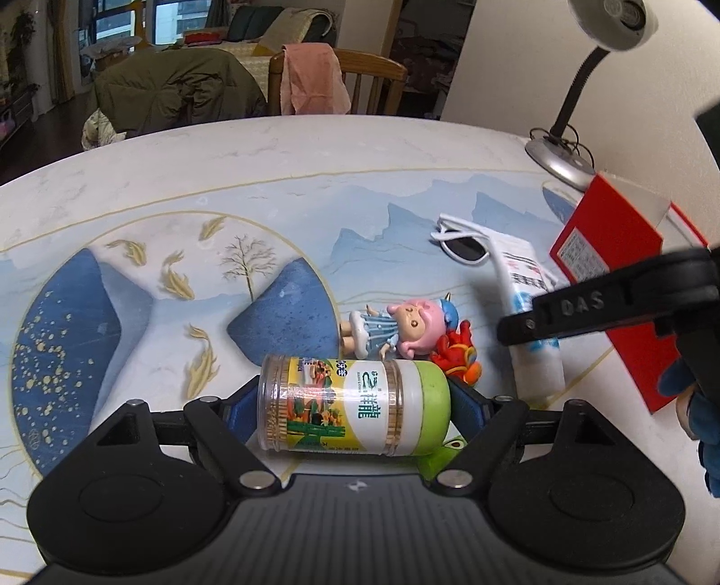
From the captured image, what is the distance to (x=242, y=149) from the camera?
35.5 cm

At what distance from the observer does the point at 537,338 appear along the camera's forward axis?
0.145 m

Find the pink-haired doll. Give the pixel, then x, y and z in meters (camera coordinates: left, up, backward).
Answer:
(392, 324), at (-0.021, -0.014, -0.197)

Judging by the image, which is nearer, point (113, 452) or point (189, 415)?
point (113, 452)

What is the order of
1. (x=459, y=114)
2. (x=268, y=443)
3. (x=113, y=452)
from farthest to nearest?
1. (x=459, y=114)
2. (x=268, y=443)
3. (x=113, y=452)

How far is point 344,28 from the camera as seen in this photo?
1.486 meters

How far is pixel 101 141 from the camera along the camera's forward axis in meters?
0.743

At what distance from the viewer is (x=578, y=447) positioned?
61 mm

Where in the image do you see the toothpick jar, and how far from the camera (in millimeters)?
[353, 407], 126 millimeters

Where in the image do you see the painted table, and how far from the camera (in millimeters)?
(225, 180), 309 millimeters

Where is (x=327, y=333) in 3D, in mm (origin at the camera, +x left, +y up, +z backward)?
(18, -21, -215)

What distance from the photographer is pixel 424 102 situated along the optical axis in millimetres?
3042

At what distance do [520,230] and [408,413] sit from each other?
306 mm

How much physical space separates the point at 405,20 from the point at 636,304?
212.98 inches

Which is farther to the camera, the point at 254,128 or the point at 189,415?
the point at 254,128

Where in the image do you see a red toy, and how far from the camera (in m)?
[457, 358], 0.185 m

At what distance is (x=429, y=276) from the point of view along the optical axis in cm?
26.6

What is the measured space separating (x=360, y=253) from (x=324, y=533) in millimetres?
236

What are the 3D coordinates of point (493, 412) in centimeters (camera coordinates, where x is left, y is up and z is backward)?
(-4.6, -3.8, -10.3)

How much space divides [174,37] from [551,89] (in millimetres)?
4519

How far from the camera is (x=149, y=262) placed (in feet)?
0.737

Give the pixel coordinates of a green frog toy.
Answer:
(443, 450)
